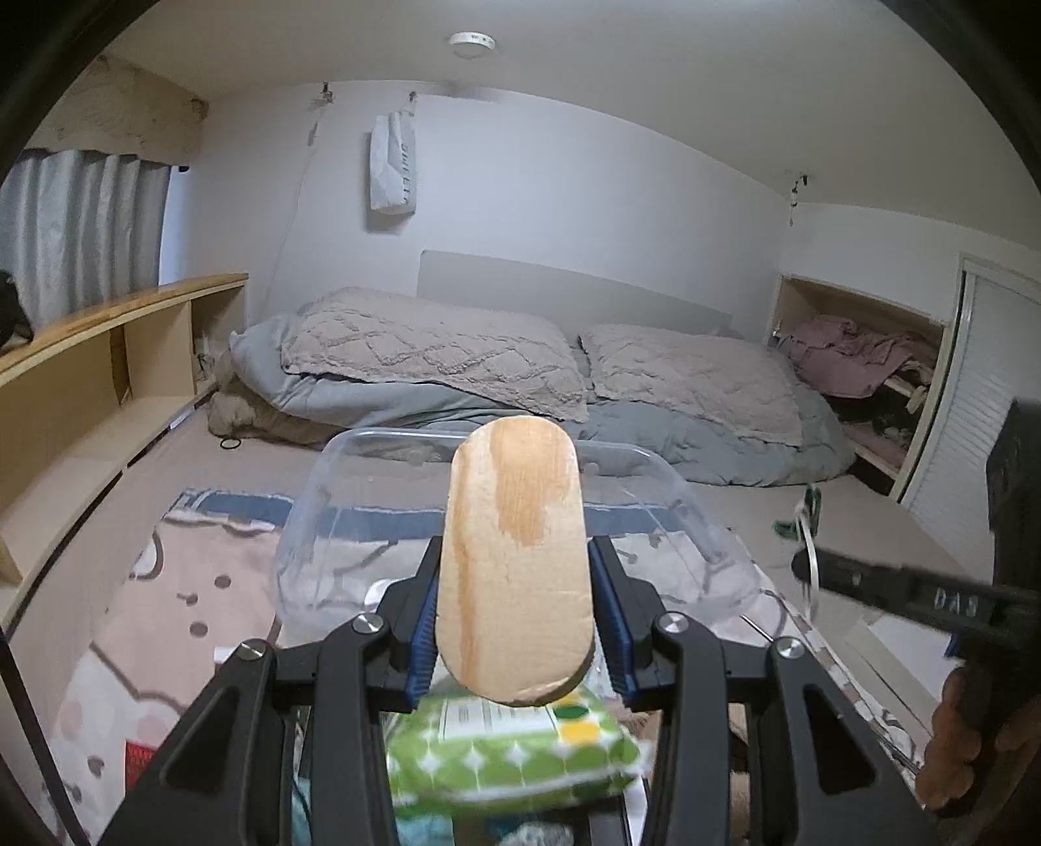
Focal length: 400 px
Tell me which of the green dotted tissue pack at (506, 749) and the flat oval wooden board at (514, 560) sits nearer to the lens. Tell me briefly.
=> Closer: the flat oval wooden board
What's the distance between the flat oval wooden board at (514, 560) and the green dotted tissue pack at (506, 749)? Tell me briefly.
=> Just about 0.178 m.
For a 0.02 m opening, is the flat oval wooden board at (514, 560) narrow enough? (yes/no)
=> no
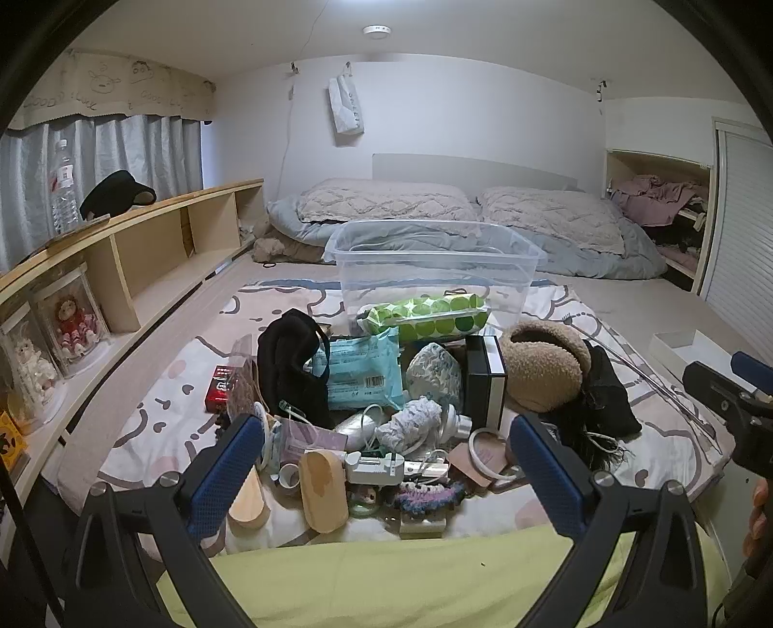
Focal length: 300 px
Tell me which of the yellow-green cover at (386, 578) and the black-and-white box at (486, 378) sits nearer to the lens. Tell me briefly.
=> Closer: the yellow-green cover
What's the distance between the teal wipes pack at (359, 366) and the wooden shelf at (144, 251)? Tell me briefly.
=> Just about 0.969 m.
For a 0.03 m opening, is the green dotted pack at (424, 316) narrow enough? (yes/no)
=> no
